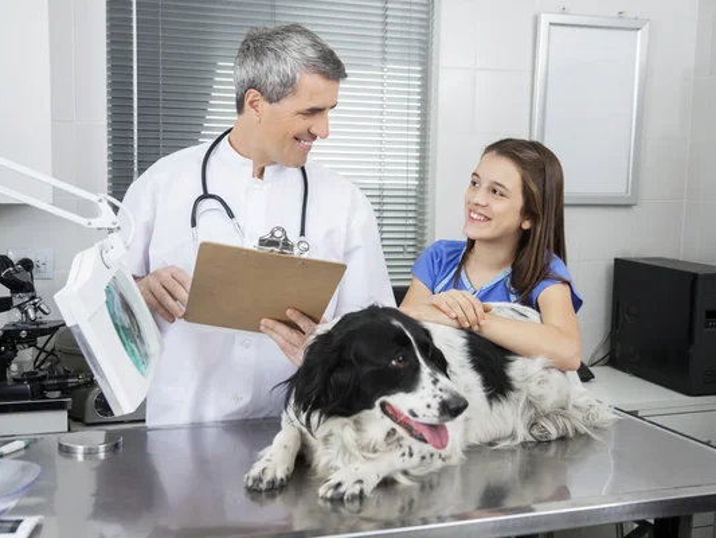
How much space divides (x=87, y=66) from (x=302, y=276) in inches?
69.5

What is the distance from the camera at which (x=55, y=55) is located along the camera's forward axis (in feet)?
8.92

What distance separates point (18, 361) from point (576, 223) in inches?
87.6

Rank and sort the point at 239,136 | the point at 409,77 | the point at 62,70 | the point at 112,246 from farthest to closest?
1. the point at 409,77
2. the point at 62,70
3. the point at 239,136
4. the point at 112,246

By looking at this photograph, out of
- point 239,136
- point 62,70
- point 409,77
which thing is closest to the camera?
point 239,136

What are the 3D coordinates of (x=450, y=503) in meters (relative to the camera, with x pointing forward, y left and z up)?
(1.19, -0.14, -0.35)

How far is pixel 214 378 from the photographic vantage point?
70.9 inches

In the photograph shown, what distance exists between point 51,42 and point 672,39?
98.1 inches

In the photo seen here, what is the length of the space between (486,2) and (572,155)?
0.72 meters

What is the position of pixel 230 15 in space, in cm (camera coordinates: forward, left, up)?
(301, 49, 97)

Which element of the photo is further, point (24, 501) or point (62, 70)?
point (62, 70)

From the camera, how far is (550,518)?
1.16 metres

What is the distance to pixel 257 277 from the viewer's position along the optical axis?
140cm

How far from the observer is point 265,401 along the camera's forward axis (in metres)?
1.82

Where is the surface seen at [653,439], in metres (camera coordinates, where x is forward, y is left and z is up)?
(1.53, -0.58, -0.33)

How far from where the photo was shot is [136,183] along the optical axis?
1.84 m

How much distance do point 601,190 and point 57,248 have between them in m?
2.18

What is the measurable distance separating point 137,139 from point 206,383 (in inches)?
57.4

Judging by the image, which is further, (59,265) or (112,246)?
(59,265)

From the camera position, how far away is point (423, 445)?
1.30 meters

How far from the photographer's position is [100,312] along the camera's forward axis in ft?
3.31

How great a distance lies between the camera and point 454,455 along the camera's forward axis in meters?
1.35
